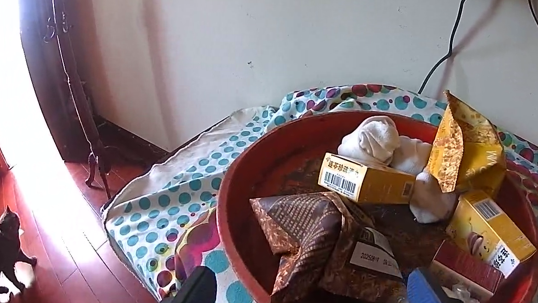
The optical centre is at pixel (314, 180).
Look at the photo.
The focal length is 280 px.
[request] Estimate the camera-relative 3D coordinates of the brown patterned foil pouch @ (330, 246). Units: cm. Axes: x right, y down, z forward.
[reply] (1.2, 3.5, 17.3)
